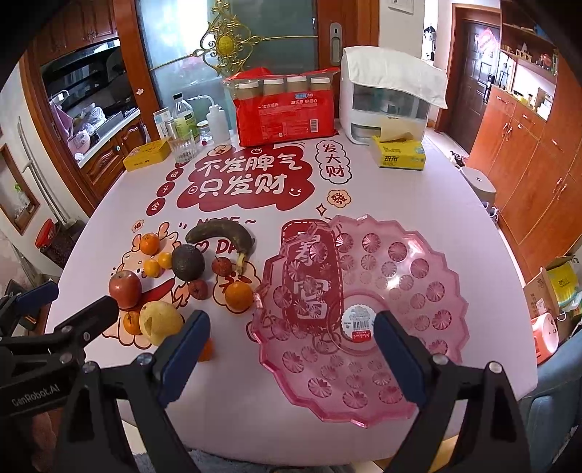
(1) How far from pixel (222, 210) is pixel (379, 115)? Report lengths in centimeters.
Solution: approx 46.3 cm
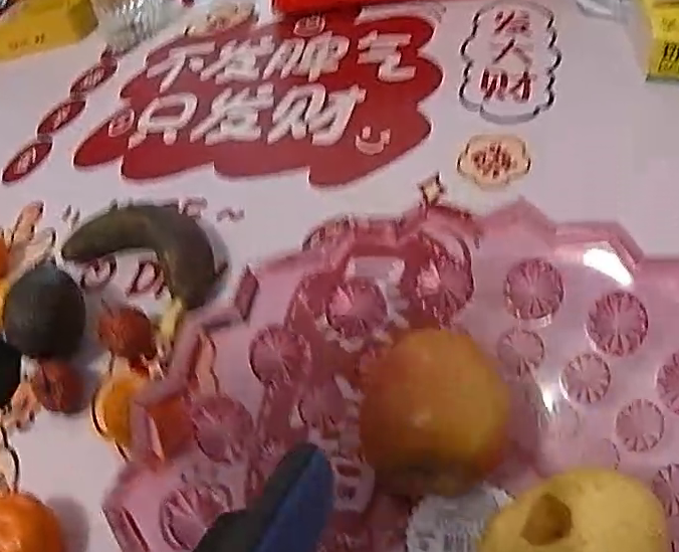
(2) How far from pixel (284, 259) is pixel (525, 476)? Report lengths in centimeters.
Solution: approx 14.7 cm
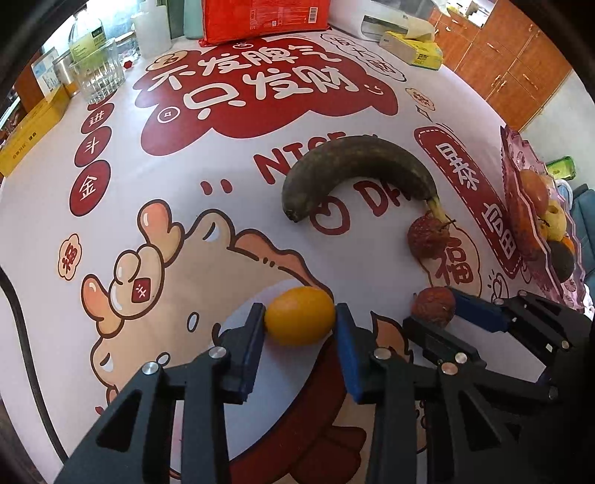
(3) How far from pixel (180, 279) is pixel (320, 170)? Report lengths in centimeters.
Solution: approx 11.1 cm
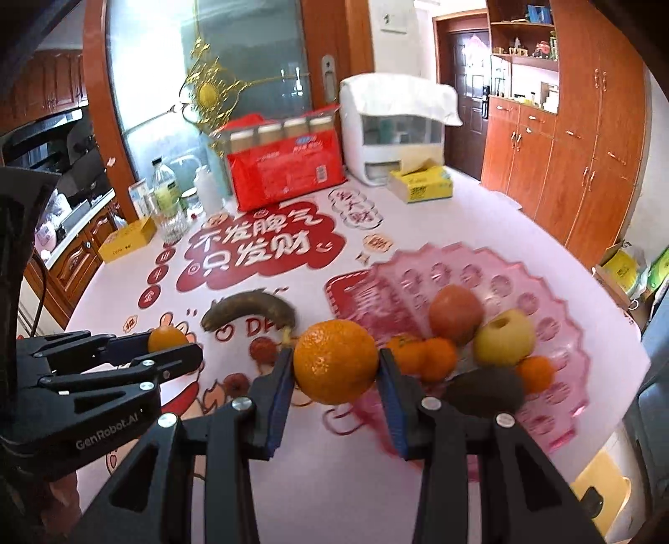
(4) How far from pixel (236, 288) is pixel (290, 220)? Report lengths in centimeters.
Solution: approx 21.1 cm
